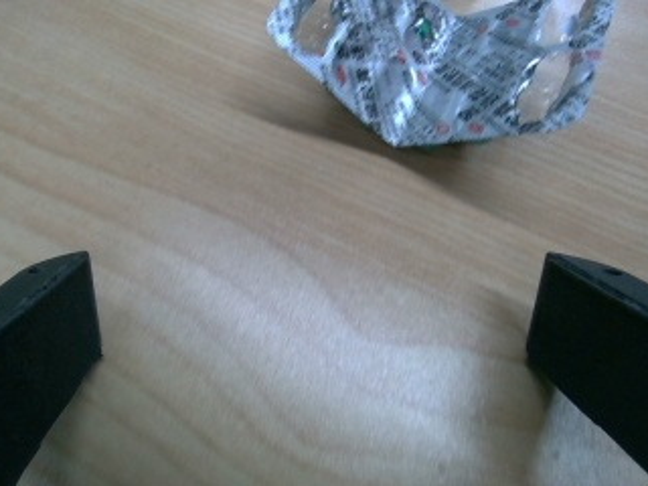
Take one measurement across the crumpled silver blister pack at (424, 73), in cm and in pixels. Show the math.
True span ~ 6.1 cm
Edges: (310, 73), (594, 73)
Apparent span = 594 - 310 = 284 px
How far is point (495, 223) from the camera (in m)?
0.106
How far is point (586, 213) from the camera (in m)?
0.107
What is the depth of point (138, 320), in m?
0.096
